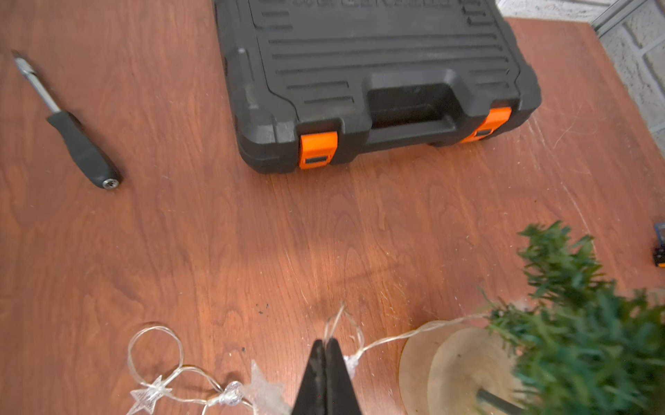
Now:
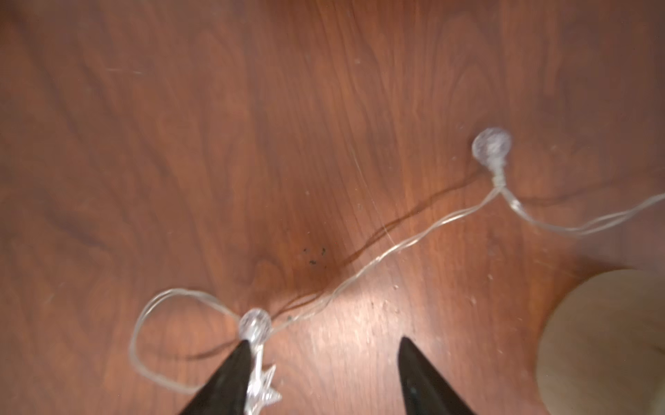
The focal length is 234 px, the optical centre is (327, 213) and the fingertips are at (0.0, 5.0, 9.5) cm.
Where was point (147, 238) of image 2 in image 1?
[167, 296]
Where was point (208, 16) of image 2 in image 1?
[222, 190]
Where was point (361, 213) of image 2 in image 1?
[289, 284]
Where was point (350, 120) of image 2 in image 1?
[286, 236]
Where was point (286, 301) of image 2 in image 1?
[242, 337]
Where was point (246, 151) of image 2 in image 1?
[231, 250]
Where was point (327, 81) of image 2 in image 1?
[275, 219]
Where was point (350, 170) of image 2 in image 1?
[284, 261]
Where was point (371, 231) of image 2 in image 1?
[295, 294]
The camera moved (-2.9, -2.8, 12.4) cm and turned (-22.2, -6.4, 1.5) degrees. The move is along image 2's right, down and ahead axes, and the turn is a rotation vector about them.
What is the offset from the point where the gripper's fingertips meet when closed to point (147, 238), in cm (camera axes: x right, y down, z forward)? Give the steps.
Match in image 1: (167, 296)
Lens distortion: small
Without the rotation = (167, 296) rotated by (22.2, 6.4, -1.5) degrees = (211, 203)
Disparity in x = 211 - 147 = 64 px
Pixels from centre = 211 - 327 = -116 px
Depth = (focal length * move right - pixels from centre * move ahead) / disparity = (234 * (-2.9) - (-116) * 12.4) / 64 = (-678.6 - (-1438.4)) / 64 = 759.8 / 64 = 11.9 cm
Right of the camera = (x - centre x) * depth / focal length = (147 - 327) * 11.9 / 234 = -9.2 cm
Down from the camera = (y - centre y) * depth / focal length = (238 - 213) * 11.9 / 234 = 1.3 cm
From the fingertips = (right, down, depth) - fingertips = (-9.2, 1.3, 11.9) - (0.0, 5.0, 9.5) = (-9.2, -3.7, 2.4) cm
Between the fingers? no
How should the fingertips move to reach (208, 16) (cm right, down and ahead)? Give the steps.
Match in image 1: (222, 190)
Lens distortion: small, but non-square pixels can throw off triangulation
Depth by eye ≈ 11.4 cm
Right of the camera ≈ -5.8 cm
Down from the camera ≈ -9.1 cm
From the fingertips = (right, down, depth) - fingertips = (-5.8, -9.1, 11.4) - (0.0, 5.0, 9.5) = (-5.8, -14.1, 1.9) cm
Between the fingers? no
